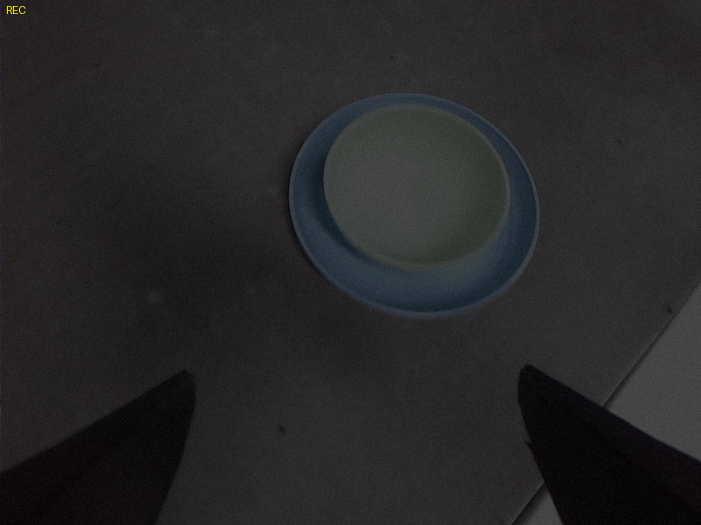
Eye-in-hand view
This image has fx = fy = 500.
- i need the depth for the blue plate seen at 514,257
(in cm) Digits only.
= 39.0
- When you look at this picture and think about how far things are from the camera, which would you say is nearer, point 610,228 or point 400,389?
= point 400,389
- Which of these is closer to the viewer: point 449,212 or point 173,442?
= point 173,442
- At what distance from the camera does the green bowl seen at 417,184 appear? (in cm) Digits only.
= 42.2
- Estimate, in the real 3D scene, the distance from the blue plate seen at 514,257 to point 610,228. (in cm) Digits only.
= 10.6
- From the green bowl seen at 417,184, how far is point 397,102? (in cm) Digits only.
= 7.4
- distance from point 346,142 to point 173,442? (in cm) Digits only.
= 29.7
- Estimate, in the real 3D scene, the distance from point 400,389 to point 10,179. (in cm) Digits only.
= 34.6
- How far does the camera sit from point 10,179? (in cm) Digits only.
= 39.4
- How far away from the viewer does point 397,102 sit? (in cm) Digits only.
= 43.0
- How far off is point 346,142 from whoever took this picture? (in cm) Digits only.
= 37.4
